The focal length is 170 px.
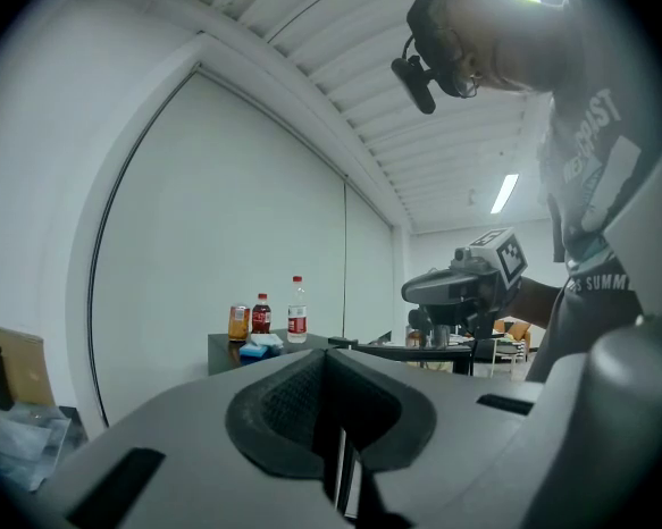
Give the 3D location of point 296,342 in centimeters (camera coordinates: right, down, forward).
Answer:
(-11.5, 26.5, 54.5)

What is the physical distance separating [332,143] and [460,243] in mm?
3556

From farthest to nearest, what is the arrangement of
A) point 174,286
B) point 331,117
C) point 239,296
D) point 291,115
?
point 331,117, point 291,115, point 239,296, point 174,286

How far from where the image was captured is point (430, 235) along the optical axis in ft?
12.287

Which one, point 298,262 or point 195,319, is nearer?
point 195,319

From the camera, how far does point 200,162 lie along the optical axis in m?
0.698

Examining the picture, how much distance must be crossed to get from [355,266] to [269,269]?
1.135 m

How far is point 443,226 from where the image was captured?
355.3 centimetres

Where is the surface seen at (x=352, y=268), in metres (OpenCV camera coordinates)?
(0.238, 0.044, 1.876)

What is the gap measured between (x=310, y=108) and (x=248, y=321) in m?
1.623

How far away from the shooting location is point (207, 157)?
2.381 feet

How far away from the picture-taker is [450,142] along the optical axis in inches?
60.94

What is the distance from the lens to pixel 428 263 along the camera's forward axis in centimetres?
363.1

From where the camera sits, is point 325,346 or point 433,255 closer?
point 325,346

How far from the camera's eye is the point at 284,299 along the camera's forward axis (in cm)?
110.2

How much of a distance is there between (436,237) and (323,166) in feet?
10.886

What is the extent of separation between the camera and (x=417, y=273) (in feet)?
12.133
